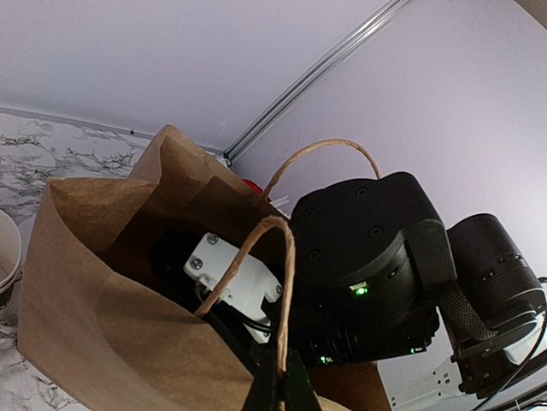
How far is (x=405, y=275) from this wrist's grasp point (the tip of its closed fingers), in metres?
0.064

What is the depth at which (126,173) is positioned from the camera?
0.524 m

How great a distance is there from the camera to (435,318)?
0.155m

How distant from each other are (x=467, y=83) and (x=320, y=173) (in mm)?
450

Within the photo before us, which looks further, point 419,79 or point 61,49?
point 419,79

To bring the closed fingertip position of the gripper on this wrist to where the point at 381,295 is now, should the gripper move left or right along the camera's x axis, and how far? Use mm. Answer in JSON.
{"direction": "right", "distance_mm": 43}

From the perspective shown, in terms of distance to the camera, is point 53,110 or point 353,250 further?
point 53,110

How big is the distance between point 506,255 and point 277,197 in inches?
27.70

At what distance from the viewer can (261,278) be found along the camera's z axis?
0.190 metres

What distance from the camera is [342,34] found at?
2.213 feet

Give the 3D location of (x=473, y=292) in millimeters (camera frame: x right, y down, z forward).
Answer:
(110, 46, 134)

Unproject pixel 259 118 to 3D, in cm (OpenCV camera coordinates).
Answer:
(-5.9, -27.7, 83.4)

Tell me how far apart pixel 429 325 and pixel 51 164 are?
22.28 inches

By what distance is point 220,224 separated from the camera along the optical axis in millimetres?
228

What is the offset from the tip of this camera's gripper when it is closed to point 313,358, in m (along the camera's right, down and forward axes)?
(0.021, 0.042, 0.077)

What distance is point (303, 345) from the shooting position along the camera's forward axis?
17.0 centimetres

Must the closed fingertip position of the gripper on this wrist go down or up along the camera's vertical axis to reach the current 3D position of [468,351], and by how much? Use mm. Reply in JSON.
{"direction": "down", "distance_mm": 25}

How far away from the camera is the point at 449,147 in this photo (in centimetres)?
57.2

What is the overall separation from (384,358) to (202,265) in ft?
0.417

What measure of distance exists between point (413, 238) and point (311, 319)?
95mm

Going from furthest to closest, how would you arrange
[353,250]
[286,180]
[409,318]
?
[286,180] > [409,318] > [353,250]

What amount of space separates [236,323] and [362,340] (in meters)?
0.079

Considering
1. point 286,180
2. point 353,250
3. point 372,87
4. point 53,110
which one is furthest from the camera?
point 286,180

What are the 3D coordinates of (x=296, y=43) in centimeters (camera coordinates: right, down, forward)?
(4.3, -42.0, 63.9)

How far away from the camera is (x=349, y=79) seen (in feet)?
2.326

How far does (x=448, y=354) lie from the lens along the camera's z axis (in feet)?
1.802

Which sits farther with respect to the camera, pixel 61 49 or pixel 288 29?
pixel 288 29
